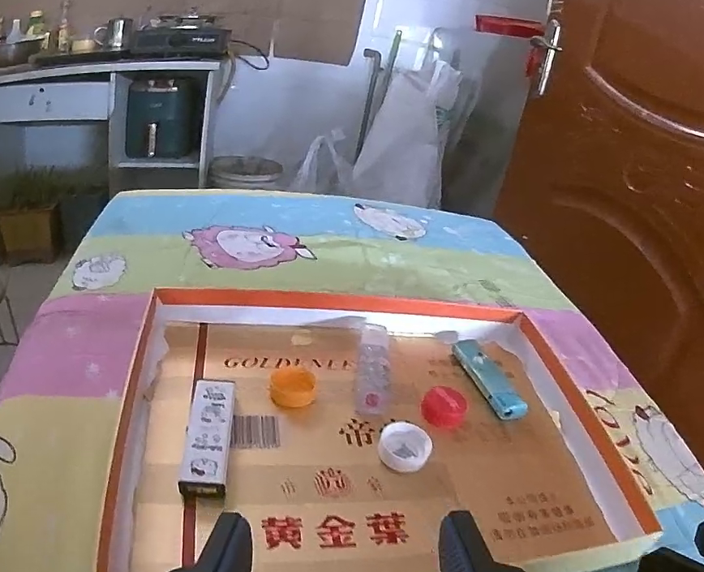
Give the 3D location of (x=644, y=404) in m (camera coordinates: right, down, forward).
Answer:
(0.267, 0.095, 0.389)

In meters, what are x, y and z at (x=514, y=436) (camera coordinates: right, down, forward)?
(0.111, 0.098, 0.314)

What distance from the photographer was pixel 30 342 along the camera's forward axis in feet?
1.022

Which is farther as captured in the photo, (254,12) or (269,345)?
(254,12)

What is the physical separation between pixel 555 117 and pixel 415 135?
561 millimetres

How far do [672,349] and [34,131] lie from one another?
2.097 m

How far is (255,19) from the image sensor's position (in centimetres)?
180.6

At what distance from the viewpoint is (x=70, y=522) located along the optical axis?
0.200 meters

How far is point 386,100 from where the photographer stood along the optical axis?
5.336 feet

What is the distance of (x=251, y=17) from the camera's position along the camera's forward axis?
1.798m

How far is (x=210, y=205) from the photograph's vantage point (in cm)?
58.7

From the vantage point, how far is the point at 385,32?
76.47 inches

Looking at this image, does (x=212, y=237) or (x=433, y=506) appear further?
(x=212, y=237)

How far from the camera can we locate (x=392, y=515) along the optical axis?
243mm

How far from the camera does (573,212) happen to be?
0.891m

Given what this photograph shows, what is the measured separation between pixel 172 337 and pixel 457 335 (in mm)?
224

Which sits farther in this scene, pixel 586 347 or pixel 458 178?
pixel 458 178

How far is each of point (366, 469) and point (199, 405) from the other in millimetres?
103

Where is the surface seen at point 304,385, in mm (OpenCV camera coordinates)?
(-30, 62, 304)

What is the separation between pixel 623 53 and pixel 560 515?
0.839m

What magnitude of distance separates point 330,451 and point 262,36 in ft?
6.455

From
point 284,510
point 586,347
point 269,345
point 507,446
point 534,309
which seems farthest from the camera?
point 534,309

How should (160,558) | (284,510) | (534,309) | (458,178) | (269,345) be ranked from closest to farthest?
(160,558) → (284,510) → (269,345) → (534,309) → (458,178)
